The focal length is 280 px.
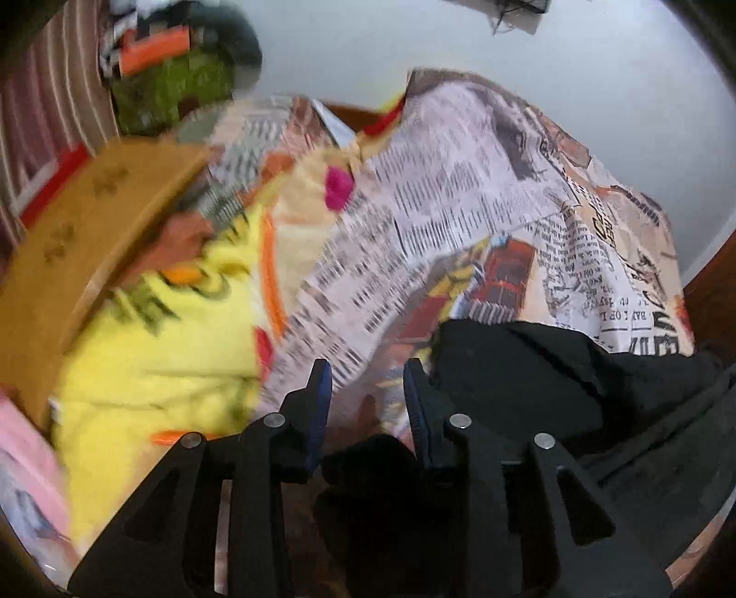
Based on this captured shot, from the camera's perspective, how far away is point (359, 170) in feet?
0.905

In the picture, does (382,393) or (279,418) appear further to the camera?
(382,393)

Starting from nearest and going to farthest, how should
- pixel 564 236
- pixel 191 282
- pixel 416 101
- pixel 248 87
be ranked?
1. pixel 191 282
2. pixel 564 236
3. pixel 416 101
4. pixel 248 87

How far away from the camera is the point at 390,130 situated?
0.325 m

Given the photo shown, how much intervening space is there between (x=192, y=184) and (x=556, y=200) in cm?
49.0

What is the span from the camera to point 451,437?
74mm

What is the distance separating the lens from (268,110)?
0.525 metres

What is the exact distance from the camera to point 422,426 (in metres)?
0.081

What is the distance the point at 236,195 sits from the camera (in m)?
0.432

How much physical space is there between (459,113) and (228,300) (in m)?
0.304

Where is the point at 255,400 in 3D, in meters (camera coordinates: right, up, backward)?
(-0.071, -0.064, -0.157)

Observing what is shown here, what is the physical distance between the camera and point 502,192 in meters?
0.249

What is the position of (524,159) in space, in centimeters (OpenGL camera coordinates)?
(19.1, 16.9, -28.1)

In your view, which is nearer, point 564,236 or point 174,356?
point 174,356

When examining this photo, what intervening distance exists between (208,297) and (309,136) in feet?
1.689

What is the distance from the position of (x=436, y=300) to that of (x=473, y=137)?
185 mm

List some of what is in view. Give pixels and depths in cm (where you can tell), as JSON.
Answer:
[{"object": "cardboard box", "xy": [77, 239]}, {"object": "yellow garment", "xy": [161, 349], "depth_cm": 12.1}, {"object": "sheet", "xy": [460, 193], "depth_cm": 25.0}, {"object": "black garment", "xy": [552, 382], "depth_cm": 15.6}]

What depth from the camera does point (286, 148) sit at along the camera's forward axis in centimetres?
51.1
